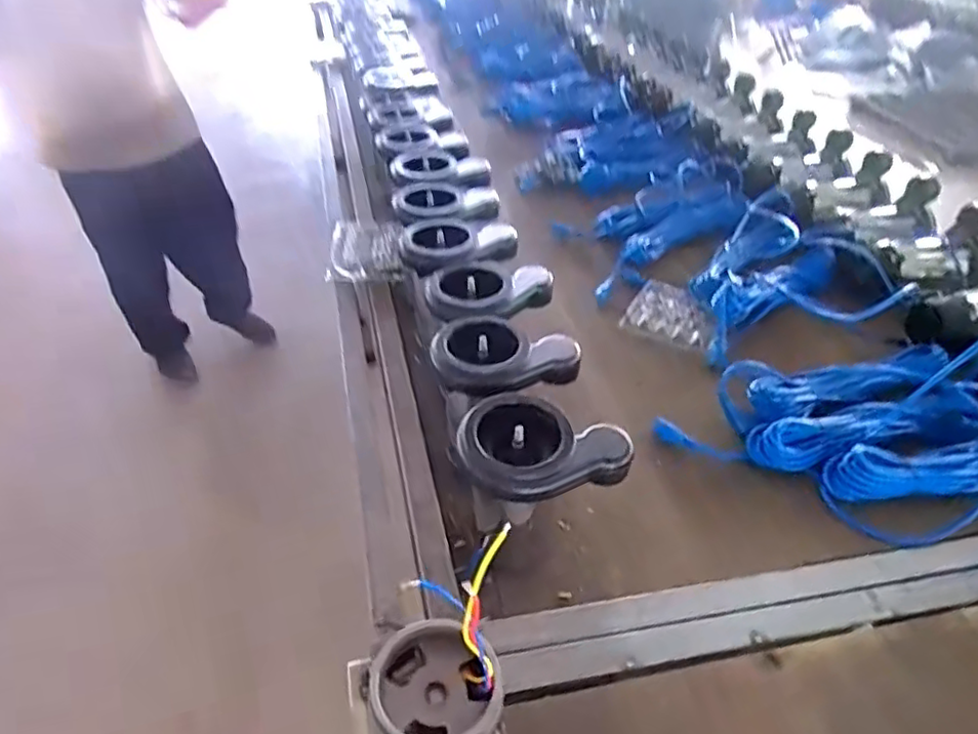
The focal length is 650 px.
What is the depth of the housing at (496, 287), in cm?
87.5
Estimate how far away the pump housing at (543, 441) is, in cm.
65.9
